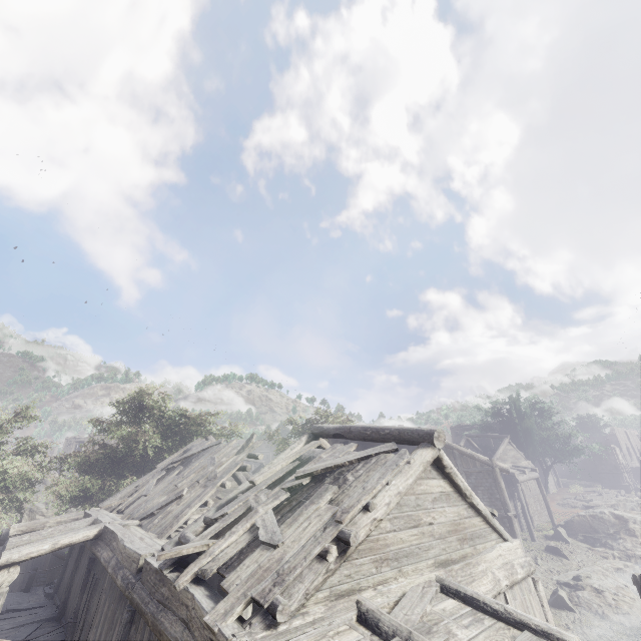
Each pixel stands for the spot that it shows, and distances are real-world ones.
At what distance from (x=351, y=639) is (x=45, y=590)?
1708cm

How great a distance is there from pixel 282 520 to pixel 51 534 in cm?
1052

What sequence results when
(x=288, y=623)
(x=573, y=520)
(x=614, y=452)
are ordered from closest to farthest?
(x=288, y=623)
(x=573, y=520)
(x=614, y=452)

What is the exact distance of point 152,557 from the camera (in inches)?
283

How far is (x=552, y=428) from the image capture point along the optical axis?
40469 mm

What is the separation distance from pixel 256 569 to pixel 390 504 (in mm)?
2591

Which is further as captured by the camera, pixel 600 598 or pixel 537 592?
pixel 600 598

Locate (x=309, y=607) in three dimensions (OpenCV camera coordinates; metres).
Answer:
(-0.16, 4.29, 4.79)

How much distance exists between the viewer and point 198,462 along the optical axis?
45.7 ft

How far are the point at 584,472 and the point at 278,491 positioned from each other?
244ft

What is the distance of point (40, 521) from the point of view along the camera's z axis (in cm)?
1263

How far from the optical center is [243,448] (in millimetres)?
12750

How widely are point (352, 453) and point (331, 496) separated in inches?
76.9

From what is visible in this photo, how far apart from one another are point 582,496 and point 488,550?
46.3 m

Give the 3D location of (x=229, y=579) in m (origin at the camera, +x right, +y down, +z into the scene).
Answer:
(-1.45, 4.14, 5.13)

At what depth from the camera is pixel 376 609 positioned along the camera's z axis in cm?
502

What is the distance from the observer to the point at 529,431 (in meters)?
38.2

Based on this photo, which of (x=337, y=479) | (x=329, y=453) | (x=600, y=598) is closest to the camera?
(x=337, y=479)

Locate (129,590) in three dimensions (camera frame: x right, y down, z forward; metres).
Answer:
(-4.16, 5.89, 6.99)

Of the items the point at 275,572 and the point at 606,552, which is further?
the point at 606,552

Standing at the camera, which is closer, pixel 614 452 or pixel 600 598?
pixel 600 598

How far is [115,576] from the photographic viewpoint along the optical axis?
26.1ft

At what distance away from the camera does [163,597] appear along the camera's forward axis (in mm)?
5812
